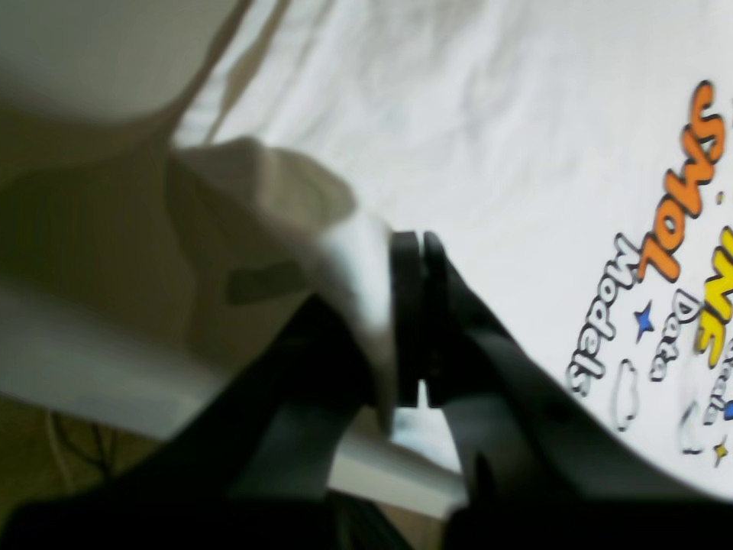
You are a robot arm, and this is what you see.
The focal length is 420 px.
Give me the range from the camera to the spot at pixel (90, 148). Answer in m.
=> ~0.135 m
Give me the range from the camera to the spot at pixel (126, 99). Answer in m.
=> ~0.138 m
Give me the range from the camera to the spot at pixel (157, 298). Answer in m.
=> ~0.145 m
Give me the range from the camera to the spot at pixel (196, 384). Answer in m.
=> ~0.150 m
Give me the range from the camera to the spot at pixel (521, 252). Answer in m.
=> ~0.227 m
Give me the range from the camera to the spot at pixel (2, 27). Answer in m.
=> ~0.126 m
Camera distance of the spot at pixel (436, 121), in m?
=> ~0.193 m
What's the length of the vector from the spot at pixel (90, 148) to the spot at pixel (436, 121), in m?
=> ~0.136 m
